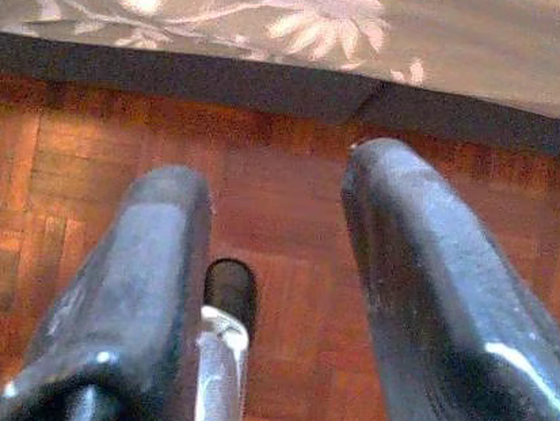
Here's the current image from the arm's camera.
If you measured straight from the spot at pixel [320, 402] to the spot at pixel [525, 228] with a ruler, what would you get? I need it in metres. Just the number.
0.354
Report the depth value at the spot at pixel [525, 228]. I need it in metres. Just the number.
0.718
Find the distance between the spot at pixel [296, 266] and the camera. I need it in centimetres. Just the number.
69.5
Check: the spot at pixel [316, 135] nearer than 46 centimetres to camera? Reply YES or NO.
NO.
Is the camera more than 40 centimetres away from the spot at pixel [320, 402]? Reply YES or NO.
YES.
